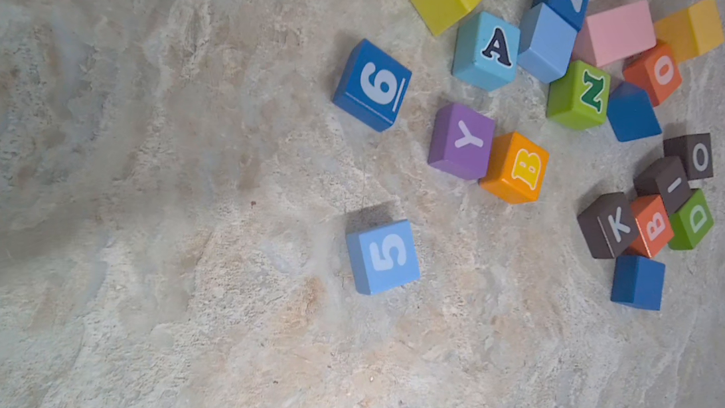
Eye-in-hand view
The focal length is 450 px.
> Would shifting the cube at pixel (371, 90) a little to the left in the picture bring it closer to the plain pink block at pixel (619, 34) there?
no
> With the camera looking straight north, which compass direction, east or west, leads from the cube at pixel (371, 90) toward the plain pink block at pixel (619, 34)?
east
